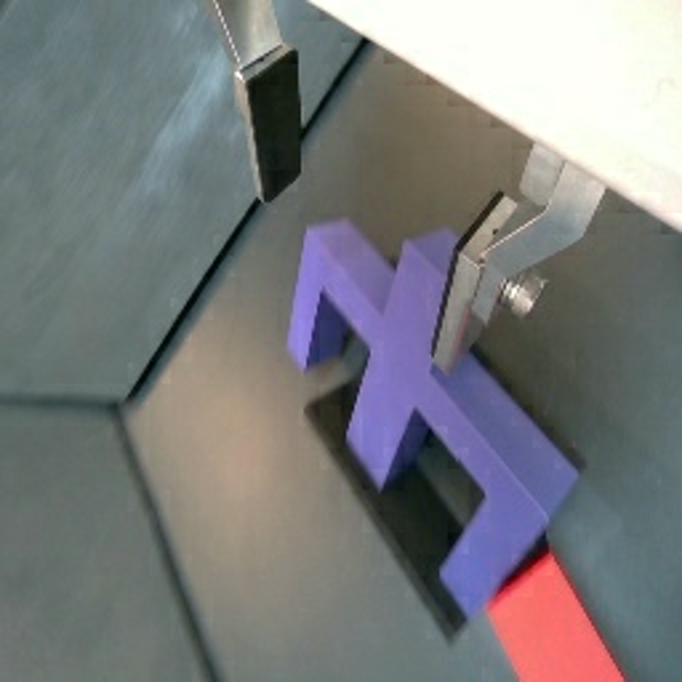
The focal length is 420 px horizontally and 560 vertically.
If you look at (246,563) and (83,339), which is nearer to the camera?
(246,563)

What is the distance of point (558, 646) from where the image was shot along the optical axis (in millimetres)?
150

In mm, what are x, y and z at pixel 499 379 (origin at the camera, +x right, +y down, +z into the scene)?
(97, 17, 241)

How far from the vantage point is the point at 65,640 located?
0.270 meters

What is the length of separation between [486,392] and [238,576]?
0.651ft

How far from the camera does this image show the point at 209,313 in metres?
0.351

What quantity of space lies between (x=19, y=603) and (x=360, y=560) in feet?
0.753

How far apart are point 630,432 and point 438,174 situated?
163 millimetres

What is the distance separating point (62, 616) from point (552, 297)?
34.8 cm

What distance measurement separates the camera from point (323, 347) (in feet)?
0.880

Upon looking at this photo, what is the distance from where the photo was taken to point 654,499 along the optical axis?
199 millimetres

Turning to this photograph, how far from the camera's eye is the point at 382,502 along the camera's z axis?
22.2 centimetres

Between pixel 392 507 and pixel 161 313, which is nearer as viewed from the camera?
pixel 392 507

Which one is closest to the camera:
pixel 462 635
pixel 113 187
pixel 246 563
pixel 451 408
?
pixel 451 408

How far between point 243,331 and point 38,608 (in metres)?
0.197

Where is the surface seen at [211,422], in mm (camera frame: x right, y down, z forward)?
(-95, 48, 326)

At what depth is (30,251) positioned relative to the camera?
0.326m

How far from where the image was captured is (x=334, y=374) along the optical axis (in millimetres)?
288

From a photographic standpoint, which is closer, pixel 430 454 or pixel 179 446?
pixel 430 454

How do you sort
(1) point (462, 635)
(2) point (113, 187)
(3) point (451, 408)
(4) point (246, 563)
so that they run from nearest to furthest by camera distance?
(3) point (451, 408) < (1) point (462, 635) < (4) point (246, 563) < (2) point (113, 187)

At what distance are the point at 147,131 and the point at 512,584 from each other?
0.332 metres

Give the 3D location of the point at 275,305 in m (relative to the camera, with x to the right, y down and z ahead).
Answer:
(-0.045, -0.021, 0.322)

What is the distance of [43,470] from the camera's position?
0.328m
